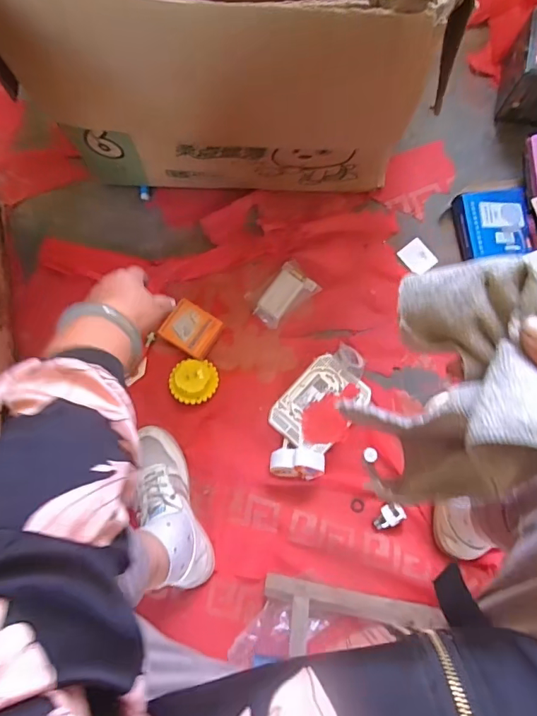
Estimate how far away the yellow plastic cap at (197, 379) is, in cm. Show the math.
Edge pixels: (168, 381), (219, 381)
Real size ≈ 7.9 cm
Size in the image = 219 − 168 = 51 px
Focal length ≈ 460 px
Distance = focal length × real size ÷ size in the image = 460 × 7.9 ÷ 51 = 71.3 cm
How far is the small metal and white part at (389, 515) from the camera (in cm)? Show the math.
Edge pixels: (374, 519), (406, 519)
Real size ≈ 4.8 cm
Size in the image = 406 − 374 = 32 px
Distance = focal length × real size ÷ size in the image = 460 × 4.8 ÷ 32 = 69.0 cm
